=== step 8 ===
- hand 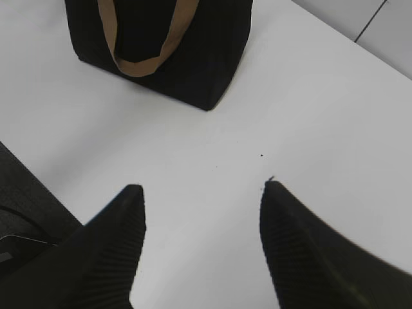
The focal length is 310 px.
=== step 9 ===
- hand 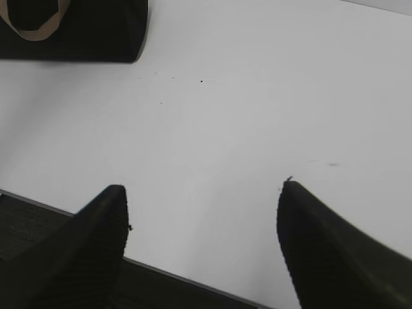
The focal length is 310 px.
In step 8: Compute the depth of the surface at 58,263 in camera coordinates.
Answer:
7.0 centimeters
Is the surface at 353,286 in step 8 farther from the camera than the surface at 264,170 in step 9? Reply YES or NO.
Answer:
NO
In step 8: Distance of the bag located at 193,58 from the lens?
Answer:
44.8 centimeters
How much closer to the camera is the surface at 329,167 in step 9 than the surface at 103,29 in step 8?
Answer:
7.0 centimeters
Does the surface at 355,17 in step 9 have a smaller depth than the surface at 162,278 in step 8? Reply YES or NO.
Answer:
NO
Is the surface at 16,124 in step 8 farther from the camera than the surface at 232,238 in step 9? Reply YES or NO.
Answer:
YES
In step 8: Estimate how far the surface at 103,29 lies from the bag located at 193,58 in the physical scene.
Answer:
13.9 centimeters
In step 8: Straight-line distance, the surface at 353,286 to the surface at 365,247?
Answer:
44.3 centimeters
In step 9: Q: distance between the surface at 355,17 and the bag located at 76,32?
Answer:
46.9 centimeters
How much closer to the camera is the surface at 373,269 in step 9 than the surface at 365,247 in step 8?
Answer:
37.5 centimeters
